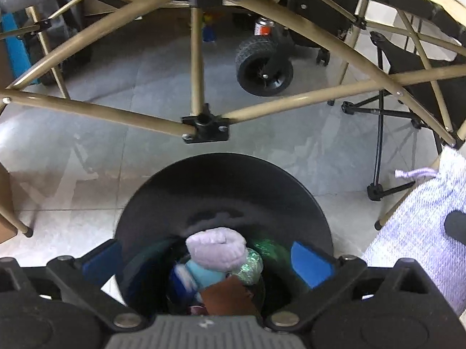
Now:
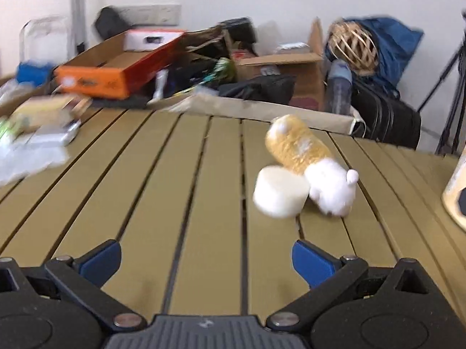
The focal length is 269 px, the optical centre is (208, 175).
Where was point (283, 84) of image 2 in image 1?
out of view
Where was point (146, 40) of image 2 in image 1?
out of view
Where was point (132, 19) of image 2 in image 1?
out of view
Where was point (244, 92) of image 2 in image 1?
out of view
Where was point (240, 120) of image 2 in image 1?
out of view
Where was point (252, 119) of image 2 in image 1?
out of view
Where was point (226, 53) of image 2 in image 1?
out of view
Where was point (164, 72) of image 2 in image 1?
out of view
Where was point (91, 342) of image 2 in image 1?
on the gripper
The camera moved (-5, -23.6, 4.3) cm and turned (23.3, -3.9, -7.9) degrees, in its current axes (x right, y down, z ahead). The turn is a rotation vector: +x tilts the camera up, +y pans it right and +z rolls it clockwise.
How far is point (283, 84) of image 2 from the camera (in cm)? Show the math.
Same point in image 1: out of view, so can't triangulate
Depth: about 54.3 cm
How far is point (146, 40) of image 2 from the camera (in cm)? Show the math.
Same point in image 1: out of view, so can't triangulate
Depth: about 78.7 cm
